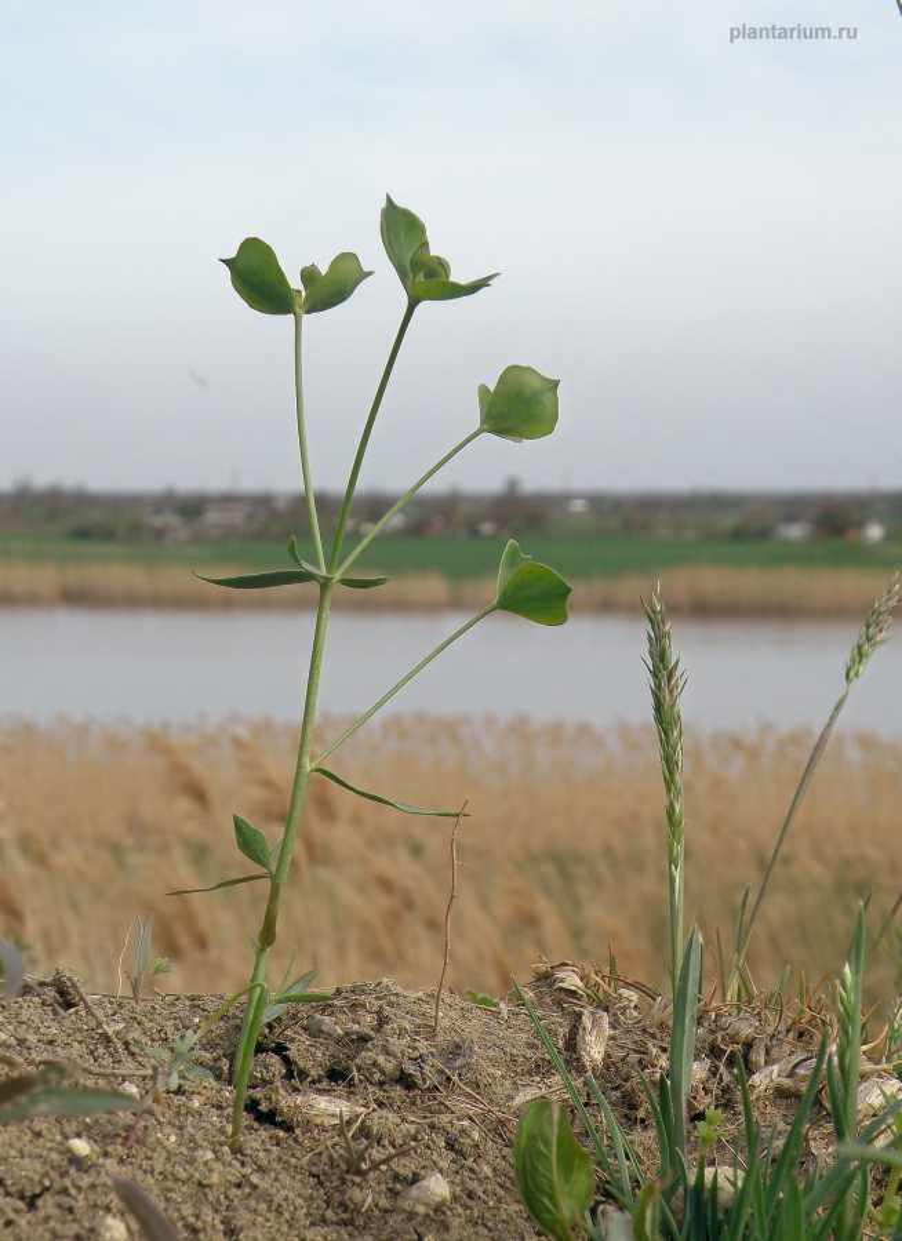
Question: Point [271, 1061] is how far from the camera?
Answer: 11.5 inches

Question: How far into the scene is the green bract at [419, 259], counting from the camera?
Answer: 10.3 inches

Question: Tell me if the leaf pair at [277, 288] is nearer to the camera than 6.1 inches. (Y/N)
Answer: N

